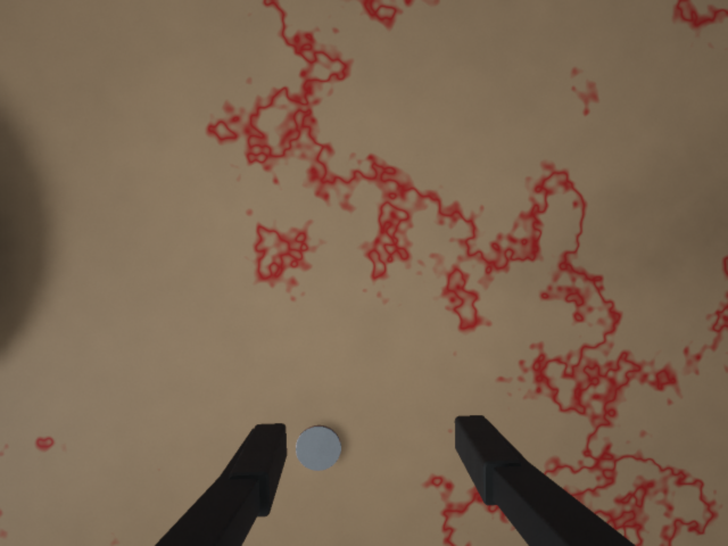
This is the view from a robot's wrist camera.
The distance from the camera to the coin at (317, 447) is 193 mm.
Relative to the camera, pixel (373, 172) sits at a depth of 190 mm.
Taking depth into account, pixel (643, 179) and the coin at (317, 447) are 221 mm apart.
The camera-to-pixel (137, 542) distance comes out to 193 mm.
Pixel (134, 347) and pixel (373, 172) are 150 mm apart.
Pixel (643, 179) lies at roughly 197 mm from the camera.
